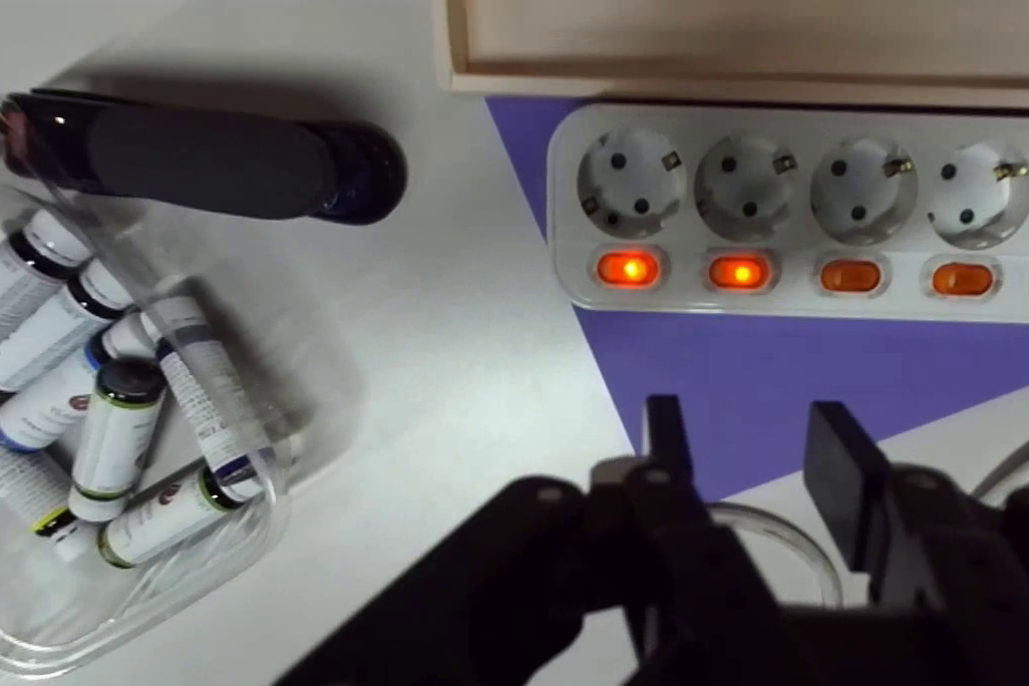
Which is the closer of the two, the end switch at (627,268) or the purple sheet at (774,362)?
the end switch
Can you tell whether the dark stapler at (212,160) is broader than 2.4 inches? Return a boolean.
false
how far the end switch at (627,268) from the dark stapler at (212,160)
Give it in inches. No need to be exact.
roughly 6 inches
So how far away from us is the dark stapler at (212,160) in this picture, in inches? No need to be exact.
roughly 10 inches
